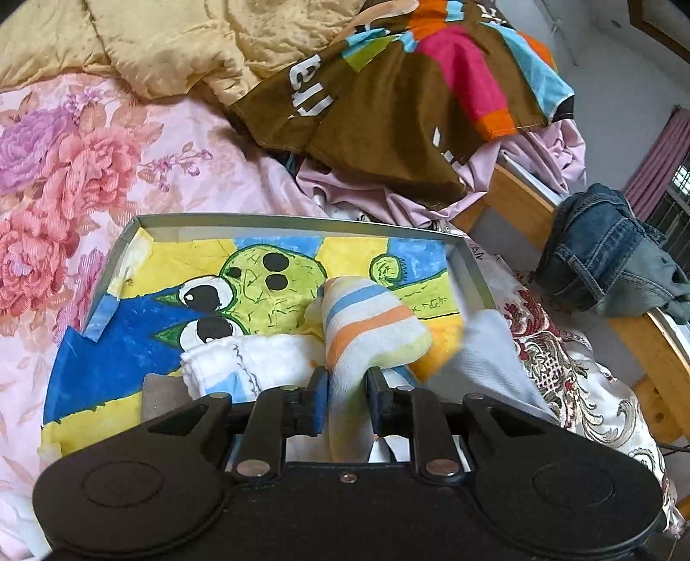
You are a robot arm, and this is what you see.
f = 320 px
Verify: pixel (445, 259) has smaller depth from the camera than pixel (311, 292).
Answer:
Nope.
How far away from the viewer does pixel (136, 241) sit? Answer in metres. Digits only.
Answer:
0.261
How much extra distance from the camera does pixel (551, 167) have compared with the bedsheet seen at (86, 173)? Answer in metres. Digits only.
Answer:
0.133
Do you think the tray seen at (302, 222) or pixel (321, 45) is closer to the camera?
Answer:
tray seen at (302, 222)
